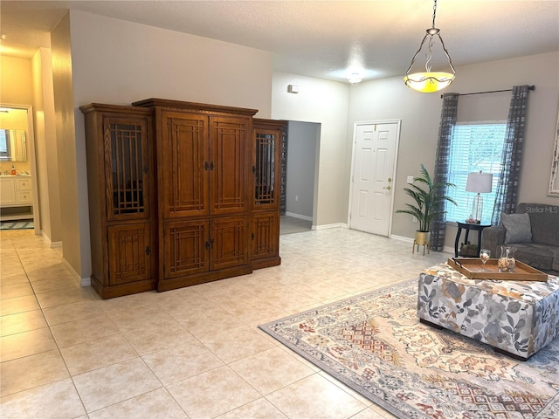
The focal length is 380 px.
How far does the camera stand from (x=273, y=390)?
2383 mm

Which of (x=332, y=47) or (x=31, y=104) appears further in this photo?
(x=31, y=104)

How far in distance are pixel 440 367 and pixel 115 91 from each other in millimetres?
3997

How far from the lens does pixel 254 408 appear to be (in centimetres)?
221

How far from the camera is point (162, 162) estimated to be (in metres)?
3.82

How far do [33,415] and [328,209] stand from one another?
610 centimetres

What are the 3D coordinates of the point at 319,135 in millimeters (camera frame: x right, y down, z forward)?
(765, -1421, 7270)

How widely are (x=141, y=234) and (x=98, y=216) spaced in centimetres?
44

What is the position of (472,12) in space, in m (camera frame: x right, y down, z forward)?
(1.80, -1.83, 3.51)

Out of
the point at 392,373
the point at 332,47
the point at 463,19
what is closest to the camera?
the point at 392,373

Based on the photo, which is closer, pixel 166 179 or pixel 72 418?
pixel 72 418

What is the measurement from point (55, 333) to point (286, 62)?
182 inches

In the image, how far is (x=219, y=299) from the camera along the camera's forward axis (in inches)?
150

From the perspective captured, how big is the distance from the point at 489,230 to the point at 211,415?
13.2 ft

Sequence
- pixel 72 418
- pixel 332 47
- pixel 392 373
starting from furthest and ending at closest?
1. pixel 332 47
2. pixel 392 373
3. pixel 72 418

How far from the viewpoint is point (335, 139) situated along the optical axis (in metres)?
7.45

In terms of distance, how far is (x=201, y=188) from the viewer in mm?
4109

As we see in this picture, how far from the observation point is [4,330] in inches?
121

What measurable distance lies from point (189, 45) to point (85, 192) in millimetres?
2079

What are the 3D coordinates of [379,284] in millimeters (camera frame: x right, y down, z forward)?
(1173, 876, 4426)

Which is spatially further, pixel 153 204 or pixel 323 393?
pixel 153 204

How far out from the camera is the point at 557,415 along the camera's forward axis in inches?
86.7

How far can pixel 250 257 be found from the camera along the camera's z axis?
464cm
